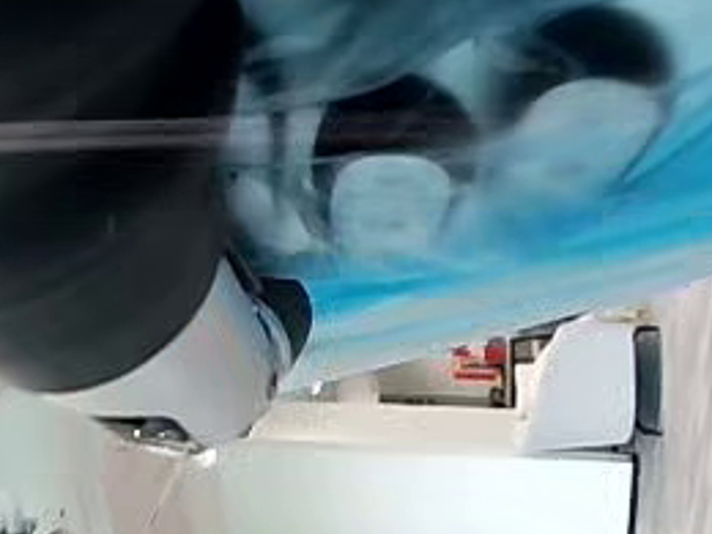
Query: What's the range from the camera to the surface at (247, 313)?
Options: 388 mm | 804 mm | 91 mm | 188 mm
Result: 91 mm
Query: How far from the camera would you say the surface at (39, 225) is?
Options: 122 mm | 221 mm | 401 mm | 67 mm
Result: 67 mm
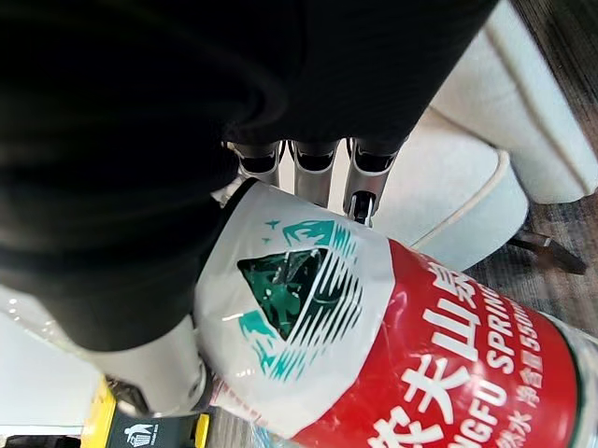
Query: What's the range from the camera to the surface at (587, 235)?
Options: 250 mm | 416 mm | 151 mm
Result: 416 mm
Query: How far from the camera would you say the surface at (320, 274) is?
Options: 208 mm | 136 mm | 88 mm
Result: 88 mm
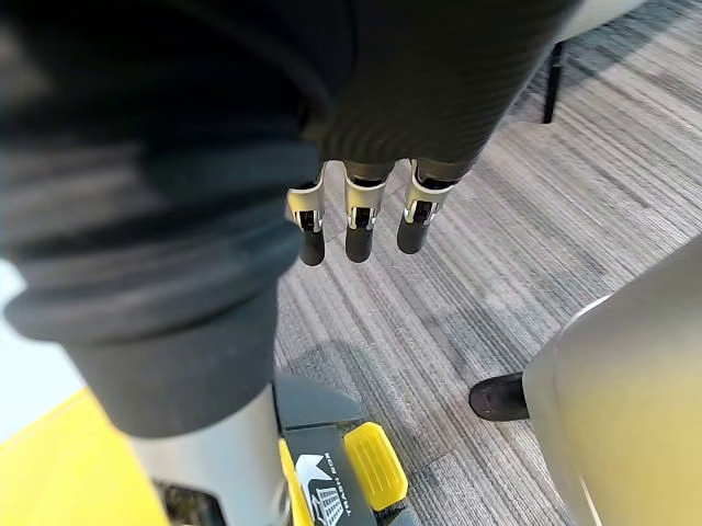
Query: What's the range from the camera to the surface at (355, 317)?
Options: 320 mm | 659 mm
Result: 659 mm
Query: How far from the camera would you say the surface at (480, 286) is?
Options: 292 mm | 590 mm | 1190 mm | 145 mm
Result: 590 mm
